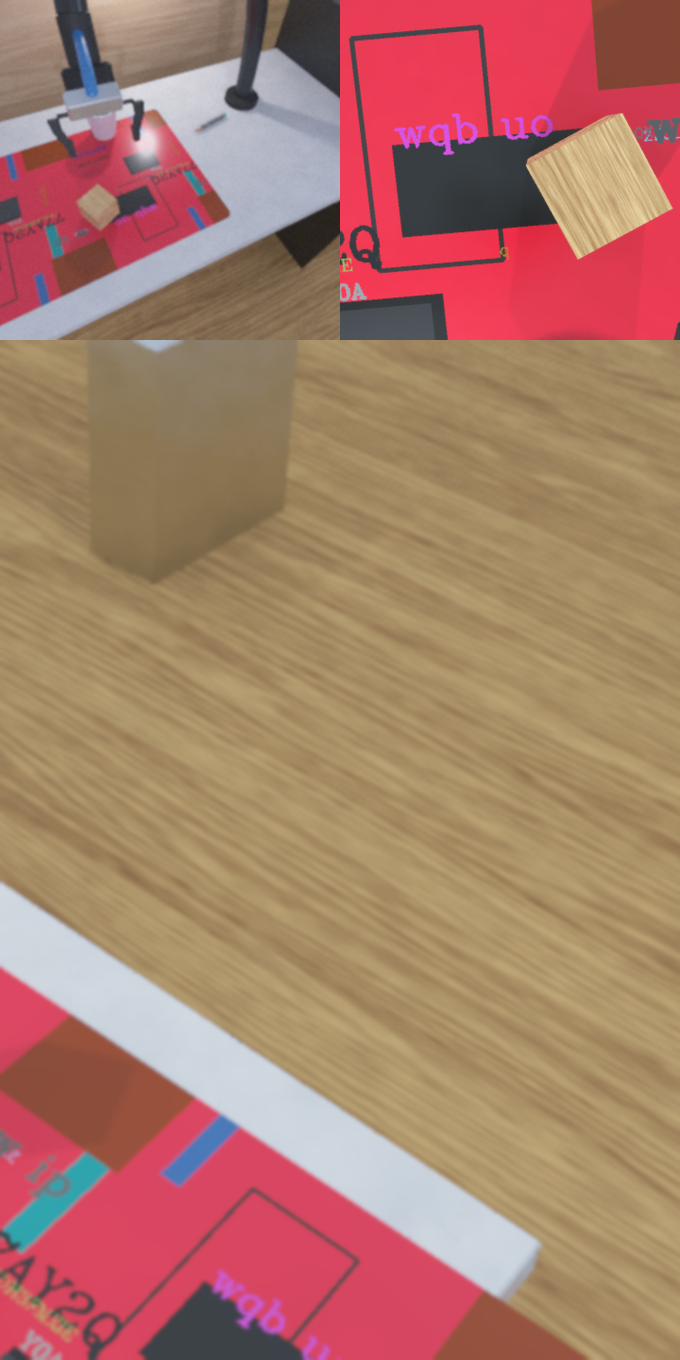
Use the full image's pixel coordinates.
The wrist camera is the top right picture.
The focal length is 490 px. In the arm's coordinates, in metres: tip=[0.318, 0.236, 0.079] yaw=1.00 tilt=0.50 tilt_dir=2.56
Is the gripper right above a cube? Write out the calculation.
Cube: pixel (598, 184)
Going straight down, the gripper lands at: (519, 228)
Offset right in the image ≈ 0.039 m
Offset up in the image ≈ 0.032 m
Image right, in the arm's axes = (cos(yaw), sin(yaw)) = (cos(1.00), sin(1.00)) = (0.540, 0.841)
Image up, in the arm's axes = (-sin(yaw), cos(yaw)) = (-0.841, 0.540)
Move = offset right × image right + offset up × image up = 0.039 × (0.540, 0.841) + 0.032 × (-0.841, 0.540) = (-0.006, 0.050) m
New position = tip + move = (0.318, 0.236) + (-0.006, 0.050) = (0.312, 0.286) m
Length of the move = √((-0.006)² + 0.050²) = 0.050 m
Lined up (within 0.02 m)? 0.050 ≥ 0.02, so no
